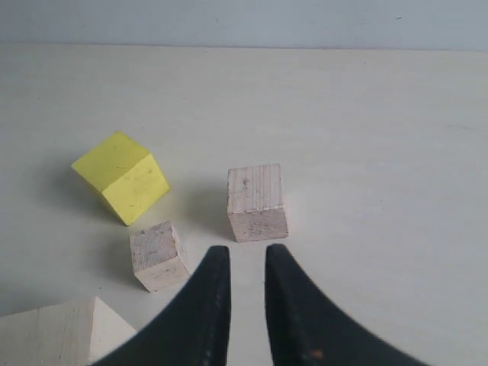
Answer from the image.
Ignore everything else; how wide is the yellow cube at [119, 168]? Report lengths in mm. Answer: About 81 mm, judging by the image.
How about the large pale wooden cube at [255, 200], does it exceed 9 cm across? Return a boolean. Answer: false
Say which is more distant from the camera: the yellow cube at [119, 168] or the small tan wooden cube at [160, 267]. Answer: It would be the yellow cube.
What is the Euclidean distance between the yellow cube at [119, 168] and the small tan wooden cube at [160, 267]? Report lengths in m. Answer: It comes to 0.110 m.
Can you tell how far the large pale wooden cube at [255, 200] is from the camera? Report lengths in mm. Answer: Approximately 323 mm.
